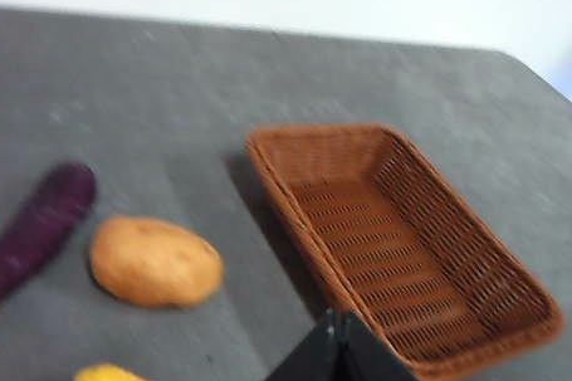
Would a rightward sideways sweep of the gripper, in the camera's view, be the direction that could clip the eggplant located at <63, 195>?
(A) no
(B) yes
A
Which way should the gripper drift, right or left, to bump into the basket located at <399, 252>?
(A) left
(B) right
B
